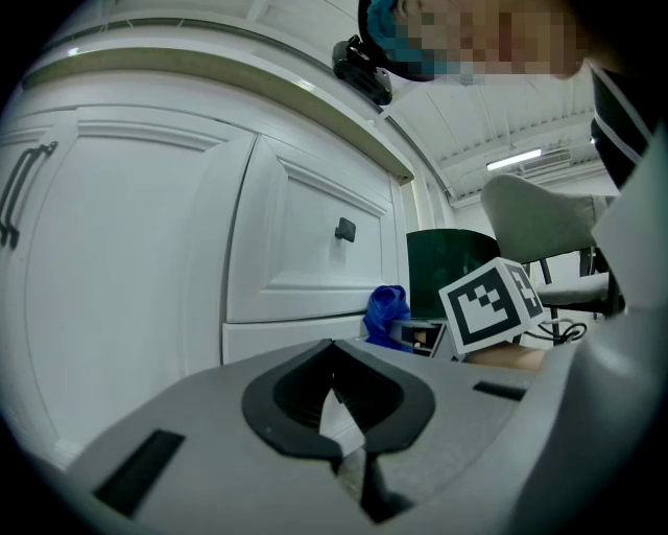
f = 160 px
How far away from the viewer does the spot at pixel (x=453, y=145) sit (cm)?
~207.2 centimetres
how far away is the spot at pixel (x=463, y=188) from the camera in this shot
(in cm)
~311.7 centimetres
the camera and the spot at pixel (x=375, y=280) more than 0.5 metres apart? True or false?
false
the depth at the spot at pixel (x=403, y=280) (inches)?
~12.3 inches
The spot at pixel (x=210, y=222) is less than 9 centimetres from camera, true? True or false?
false
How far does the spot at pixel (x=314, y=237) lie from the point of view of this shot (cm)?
~20.0 centimetres
